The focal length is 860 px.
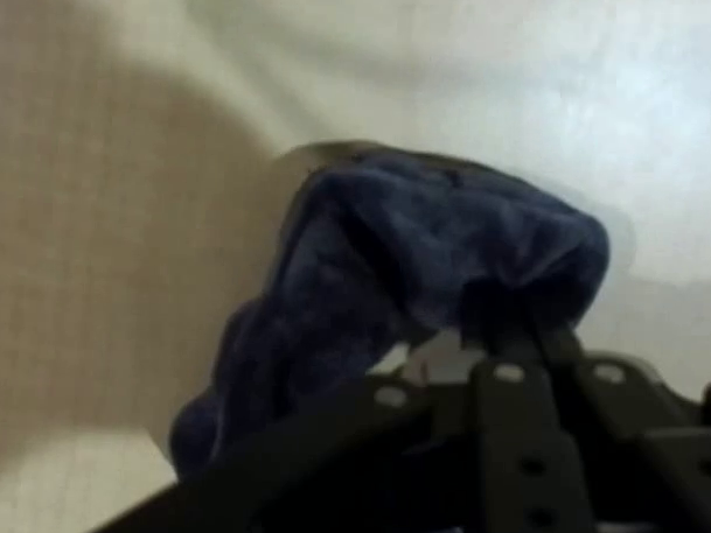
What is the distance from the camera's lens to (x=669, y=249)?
0.623ft

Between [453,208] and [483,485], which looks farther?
[453,208]

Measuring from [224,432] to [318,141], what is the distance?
0.06 metres

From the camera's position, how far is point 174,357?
7.44 inches

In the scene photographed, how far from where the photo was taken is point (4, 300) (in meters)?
0.18

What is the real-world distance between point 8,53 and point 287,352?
7.9 cm

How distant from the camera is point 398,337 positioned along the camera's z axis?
167 millimetres

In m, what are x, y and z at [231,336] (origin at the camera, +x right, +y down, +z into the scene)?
(-0.026, 0.015, 0.179)

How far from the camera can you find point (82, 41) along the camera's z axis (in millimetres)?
165

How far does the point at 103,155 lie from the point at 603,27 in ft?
0.34

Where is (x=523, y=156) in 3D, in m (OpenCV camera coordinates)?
(0.035, -0.023, 0.180)

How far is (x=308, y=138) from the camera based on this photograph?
175 mm

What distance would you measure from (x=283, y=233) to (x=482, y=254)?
39mm

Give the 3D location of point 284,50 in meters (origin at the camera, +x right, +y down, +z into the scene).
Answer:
(-0.014, -0.043, 0.169)

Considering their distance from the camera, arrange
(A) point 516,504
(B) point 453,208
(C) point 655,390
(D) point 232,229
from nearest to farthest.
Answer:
(A) point 516,504 → (C) point 655,390 → (B) point 453,208 → (D) point 232,229

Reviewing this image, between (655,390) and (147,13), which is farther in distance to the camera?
(147,13)

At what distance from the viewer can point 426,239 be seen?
0.16m

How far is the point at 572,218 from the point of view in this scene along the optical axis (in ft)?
0.53

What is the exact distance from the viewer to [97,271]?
18.1cm

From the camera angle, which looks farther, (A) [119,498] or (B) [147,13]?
(A) [119,498]

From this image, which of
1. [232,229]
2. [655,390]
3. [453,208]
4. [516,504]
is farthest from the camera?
[232,229]

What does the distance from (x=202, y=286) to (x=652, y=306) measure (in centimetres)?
10.1
